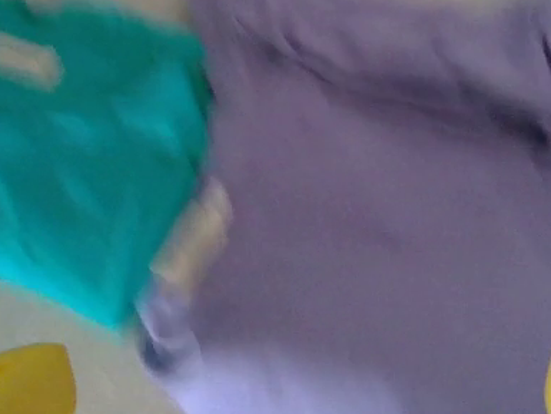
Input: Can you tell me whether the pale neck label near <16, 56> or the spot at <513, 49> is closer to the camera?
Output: The pale neck label near <16, 56>.
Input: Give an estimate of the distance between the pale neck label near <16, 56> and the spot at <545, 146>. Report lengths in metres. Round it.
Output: Just about 0.31 m.
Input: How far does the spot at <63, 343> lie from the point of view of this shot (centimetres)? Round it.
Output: I'd estimate 30 cm.
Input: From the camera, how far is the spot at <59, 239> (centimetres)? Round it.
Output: Looks like 27 cm.
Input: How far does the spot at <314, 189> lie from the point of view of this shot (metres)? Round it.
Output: Around 0.33 m.
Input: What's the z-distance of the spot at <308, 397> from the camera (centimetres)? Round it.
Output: Depth: 28 cm.
